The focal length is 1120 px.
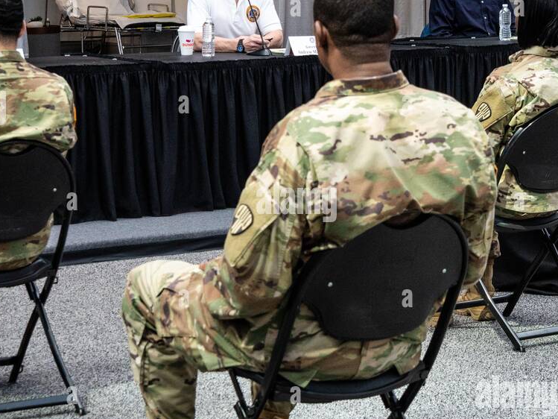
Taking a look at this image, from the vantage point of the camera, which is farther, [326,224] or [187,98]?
[187,98]

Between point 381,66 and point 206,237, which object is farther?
point 206,237

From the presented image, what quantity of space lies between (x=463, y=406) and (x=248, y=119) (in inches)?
101

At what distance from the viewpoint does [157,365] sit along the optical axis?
6.82 ft

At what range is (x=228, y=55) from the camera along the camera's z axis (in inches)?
216

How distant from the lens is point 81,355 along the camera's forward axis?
3.46 meters

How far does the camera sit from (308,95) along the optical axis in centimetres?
536

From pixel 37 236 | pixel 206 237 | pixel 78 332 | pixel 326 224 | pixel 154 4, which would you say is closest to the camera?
pixel 326 224

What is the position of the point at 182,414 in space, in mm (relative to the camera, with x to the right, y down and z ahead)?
(-186, 396, 2158)

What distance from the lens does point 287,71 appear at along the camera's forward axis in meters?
5.30

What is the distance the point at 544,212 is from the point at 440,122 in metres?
1.72

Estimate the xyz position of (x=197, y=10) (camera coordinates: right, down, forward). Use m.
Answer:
(-0.43, -1.04, 5.91)

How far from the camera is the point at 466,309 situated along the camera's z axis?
3887mm

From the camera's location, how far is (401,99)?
1841 millimetres

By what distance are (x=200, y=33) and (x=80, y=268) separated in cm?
167

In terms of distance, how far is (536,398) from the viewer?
3.00 m

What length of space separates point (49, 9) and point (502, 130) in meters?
7.66

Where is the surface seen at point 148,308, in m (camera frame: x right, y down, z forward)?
(-0.24, 0.18, 2.08)

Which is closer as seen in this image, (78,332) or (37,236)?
(37,236)

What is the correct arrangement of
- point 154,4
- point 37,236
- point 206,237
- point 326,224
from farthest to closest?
point 154,4 > point 206,237 > point 37,236 > point 326,224

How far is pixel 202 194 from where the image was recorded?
17.3 feet

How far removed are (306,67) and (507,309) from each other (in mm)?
1955

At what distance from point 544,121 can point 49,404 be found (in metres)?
1.62
